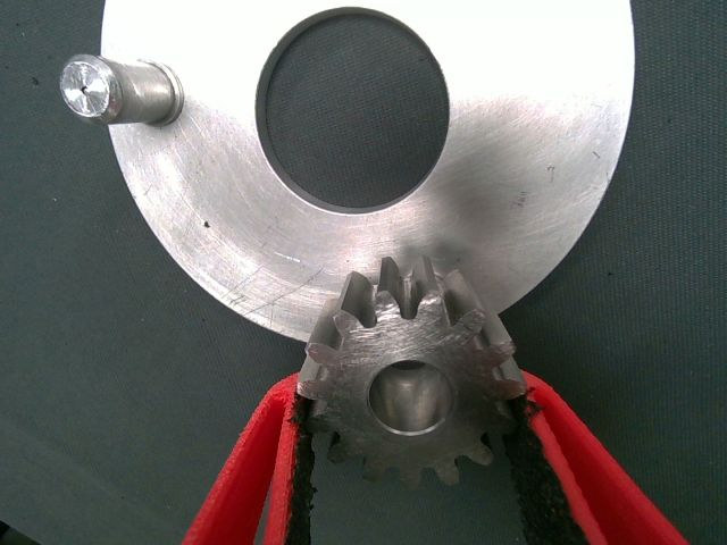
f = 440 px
Which one is deeper in the image, the silver disc or the planetary gear? Tell me briefly.
The silver disc, it's more distant.
How wide does the planetary gear measure? Tell me briefly.
Something like 4.0 cm.
